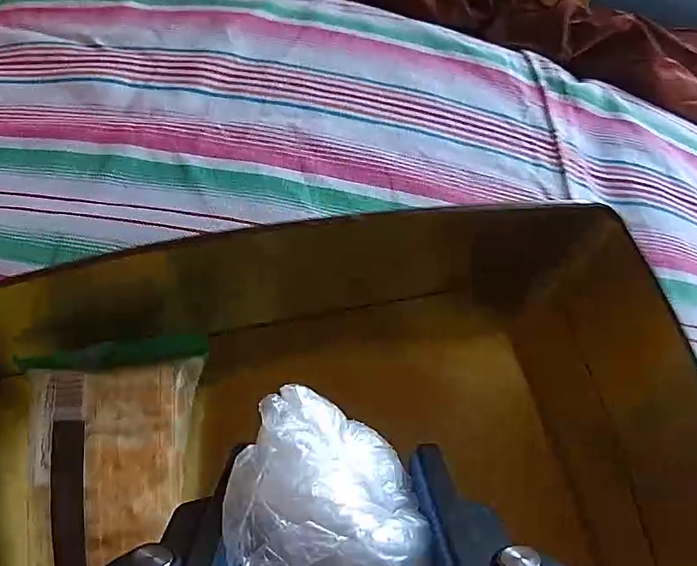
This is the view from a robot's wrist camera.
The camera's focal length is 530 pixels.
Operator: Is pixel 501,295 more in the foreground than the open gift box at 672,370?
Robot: No.
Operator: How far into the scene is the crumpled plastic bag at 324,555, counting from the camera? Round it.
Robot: The camera sees the crumpled plastic bag at 324,555 at a depth of 8 centimetres.
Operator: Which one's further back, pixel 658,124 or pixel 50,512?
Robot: Seen from the camera, of pixel 658,124 and pixel 50,512 the further one is pixel 658,124.
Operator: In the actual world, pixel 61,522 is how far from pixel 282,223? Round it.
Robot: The Euclidean distance from pixel 61,522 to pixel 282,223 measures 10 centimetres.
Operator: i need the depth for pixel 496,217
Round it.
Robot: The camera is separated from pixel 496,217 by 15 centimetres.
